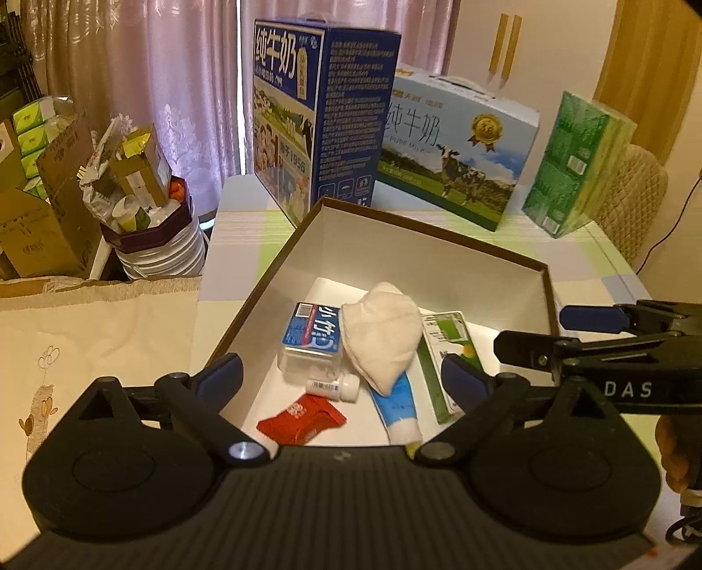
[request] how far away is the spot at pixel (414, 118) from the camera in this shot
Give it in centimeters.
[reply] 46.5 centimeters
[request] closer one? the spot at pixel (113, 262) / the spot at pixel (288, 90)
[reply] the spot at pixel (288, 90)
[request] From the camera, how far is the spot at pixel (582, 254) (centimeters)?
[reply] 50.6 centimeters
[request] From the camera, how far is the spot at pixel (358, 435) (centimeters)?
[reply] 27.7 centimeters
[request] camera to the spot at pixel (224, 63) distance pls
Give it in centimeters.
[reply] 101.7 centimeters
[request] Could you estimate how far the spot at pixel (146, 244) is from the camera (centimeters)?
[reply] 80.1 centimeters
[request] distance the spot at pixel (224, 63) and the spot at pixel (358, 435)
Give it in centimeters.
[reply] 131.9 centimeters
